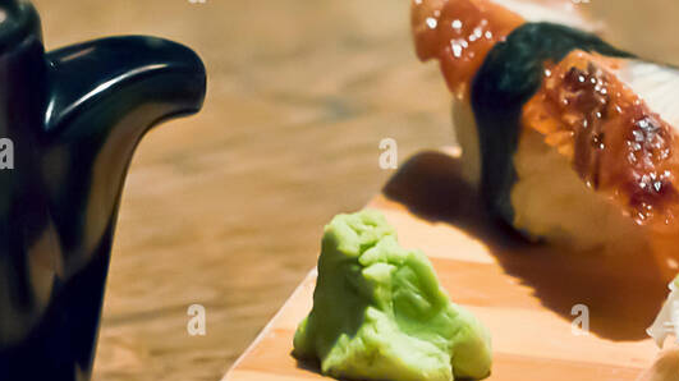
**Give me the range from the camera to the pitcher spout.**
approximately 41.5 centimetres

